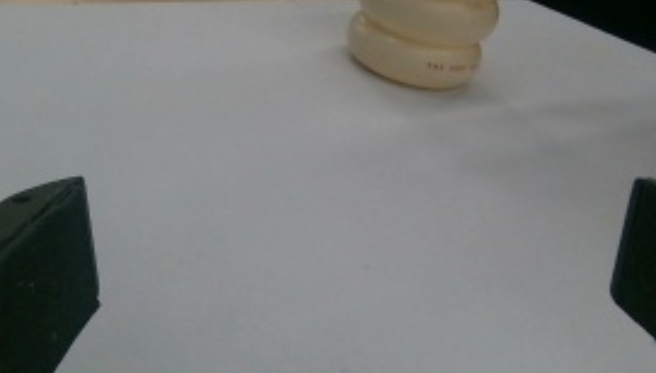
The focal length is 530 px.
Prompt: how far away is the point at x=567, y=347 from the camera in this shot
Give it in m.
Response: 0.200 m.

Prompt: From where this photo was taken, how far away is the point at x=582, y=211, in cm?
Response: 28.7 cm.

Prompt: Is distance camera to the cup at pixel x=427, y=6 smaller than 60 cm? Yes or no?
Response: Yes.

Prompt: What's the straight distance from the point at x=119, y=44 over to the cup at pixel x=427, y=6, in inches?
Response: 8.0 in.

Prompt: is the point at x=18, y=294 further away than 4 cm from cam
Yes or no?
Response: Yes.

